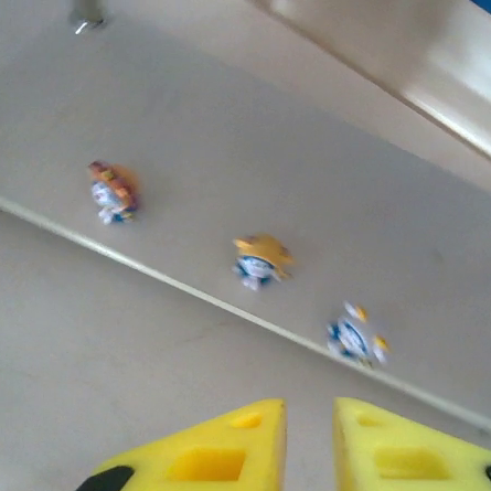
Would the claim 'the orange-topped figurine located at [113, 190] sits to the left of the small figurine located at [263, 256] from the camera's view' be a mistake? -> no
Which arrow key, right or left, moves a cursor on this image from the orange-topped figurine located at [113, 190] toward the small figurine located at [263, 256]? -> right
